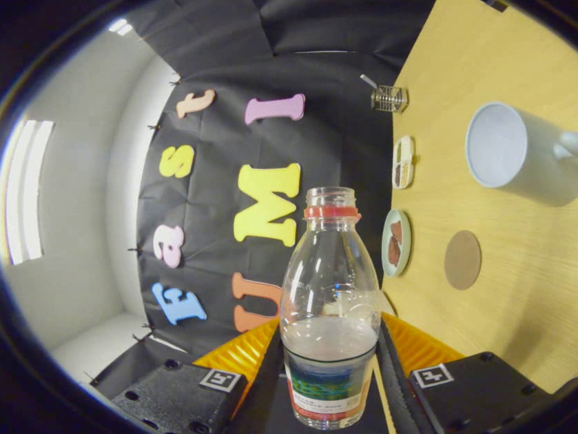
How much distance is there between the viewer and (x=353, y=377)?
84 millimetres

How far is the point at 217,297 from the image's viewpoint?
975mm

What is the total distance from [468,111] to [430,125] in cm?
17.5

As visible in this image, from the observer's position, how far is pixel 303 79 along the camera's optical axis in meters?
0.892

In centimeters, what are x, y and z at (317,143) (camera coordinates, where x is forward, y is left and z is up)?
(86.0, -10.4, 33.8)

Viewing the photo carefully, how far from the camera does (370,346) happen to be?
0.090 m

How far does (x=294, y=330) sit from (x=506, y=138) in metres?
0.215

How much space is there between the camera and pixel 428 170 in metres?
0.438

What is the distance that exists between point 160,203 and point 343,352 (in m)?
1.269

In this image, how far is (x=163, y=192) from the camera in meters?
1.099

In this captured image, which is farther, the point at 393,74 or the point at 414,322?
the point at 393,74

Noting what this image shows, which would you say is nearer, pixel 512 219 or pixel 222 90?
pixel 512 219

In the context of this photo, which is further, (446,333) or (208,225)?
(208,225)

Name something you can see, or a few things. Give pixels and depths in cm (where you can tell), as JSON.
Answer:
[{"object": "round brown coaster", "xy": [463, 259], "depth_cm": 27.1}, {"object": "white cup", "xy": [517, 153]}, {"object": "bottle", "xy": [330, 317], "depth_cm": 9.2}]

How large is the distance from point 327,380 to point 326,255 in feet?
0.247

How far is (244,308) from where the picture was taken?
93.1 centimetres

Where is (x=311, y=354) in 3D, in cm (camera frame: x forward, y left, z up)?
(8.8, -0.8, -7.5)

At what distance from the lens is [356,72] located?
82.6 cm
